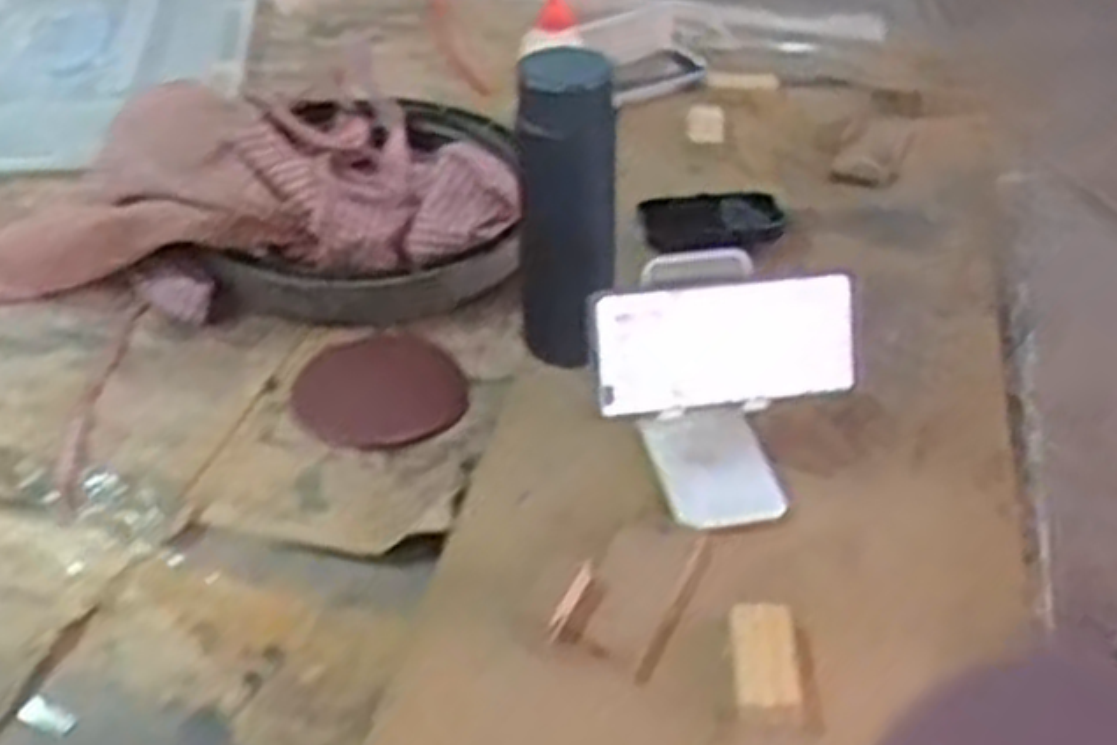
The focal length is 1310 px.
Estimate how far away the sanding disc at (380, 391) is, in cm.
87.1
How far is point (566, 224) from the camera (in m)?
0.827
